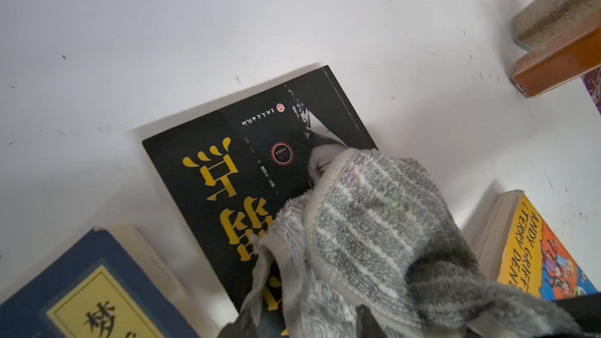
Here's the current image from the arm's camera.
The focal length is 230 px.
left or right of the gripper, the black book at pixel 245,157?
left
how far is the blue book at pixel 91,332 away from the gripper tips
In centimeters, please. Round it. Just the number.
10
For alignment with the grey striped fluffy cloth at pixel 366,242, how should the TCP move across and up or down in its own frame in centimeters? Round it.
right 4, then up 0
